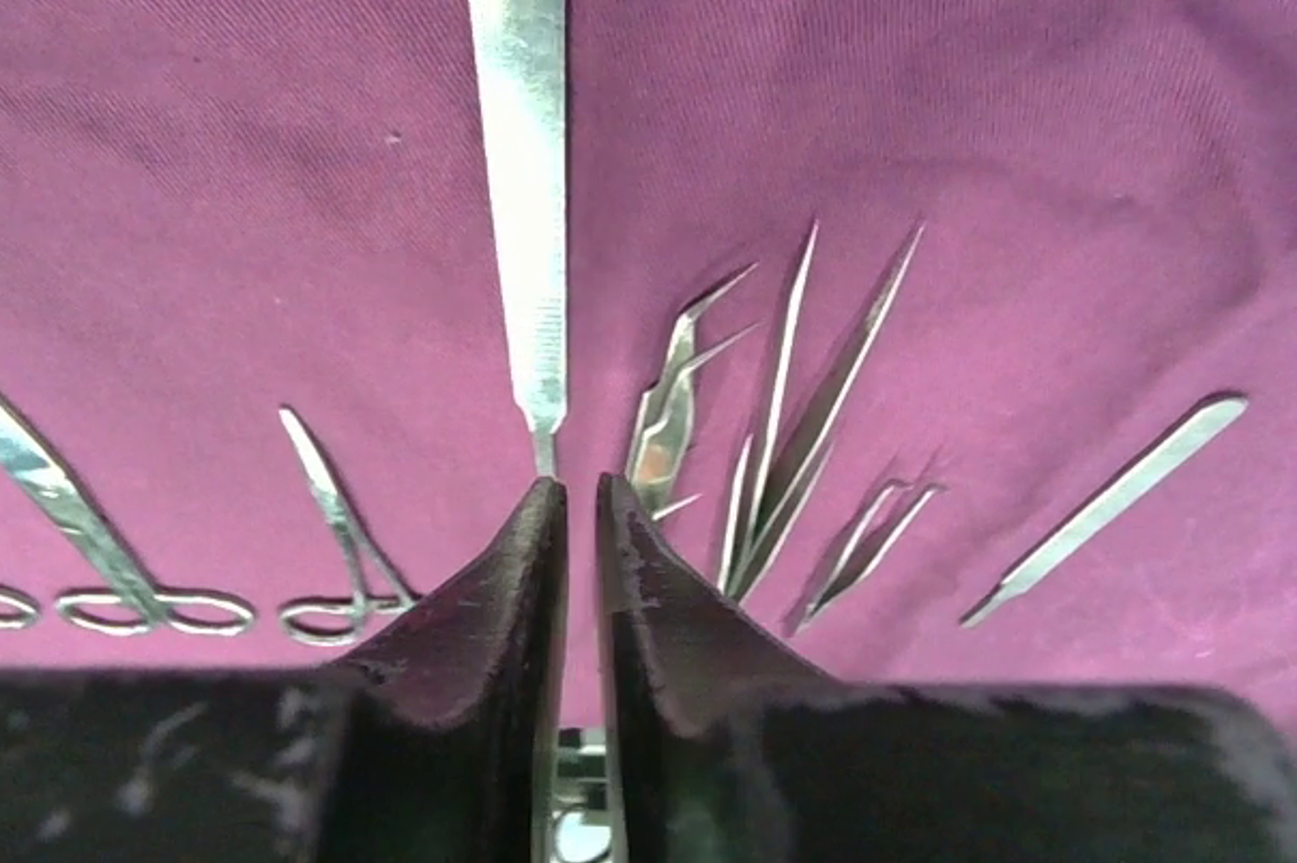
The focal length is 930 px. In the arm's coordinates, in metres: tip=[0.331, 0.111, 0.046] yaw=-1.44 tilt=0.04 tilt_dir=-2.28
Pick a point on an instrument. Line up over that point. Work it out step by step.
Instrument: at (209, 612)
Going straight down, the gripper lands at: (580, 359)
Offset right in the image ~ -0.106 m
Offset up in the image ~ -0.120 m
Image right, in the arm's axes = (cos(yaw), sin(yaw)) = (cos(-1.44), sin(-1.44)) = (0.130, -0.991)
Image up, in the arm's axes = (-sin(yaw), cos(yaw)) = (0.991, 0.130)
Move = offset right * image right + offset up * image up = -0.106 * (0.130, -0.991) + (-0.120) * (0.991, 0.130) = (-0.133, 0.089) m
Goal = tip + move = (0.331, 0.111) + (-0.133, 0.089) = (0.198, 0.200) m
Distance to move = sqrt((-0.133)**2 + 0.089**2) = 0.160 m
Already lined up (within 0.02 m)? 0.160 >= 0.02, so no
